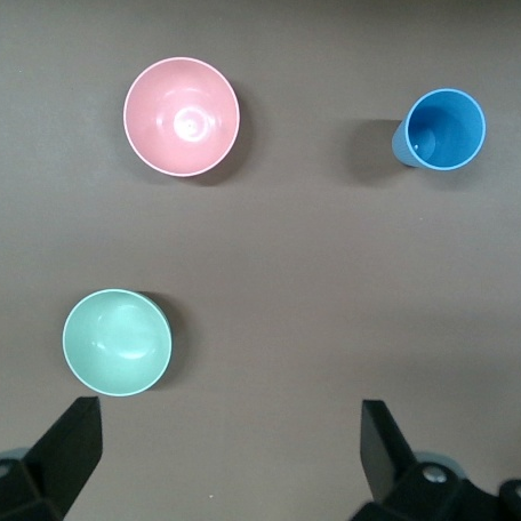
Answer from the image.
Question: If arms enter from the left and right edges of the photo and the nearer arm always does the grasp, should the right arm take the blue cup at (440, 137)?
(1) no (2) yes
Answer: 2

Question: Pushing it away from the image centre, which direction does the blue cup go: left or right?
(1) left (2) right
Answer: 2

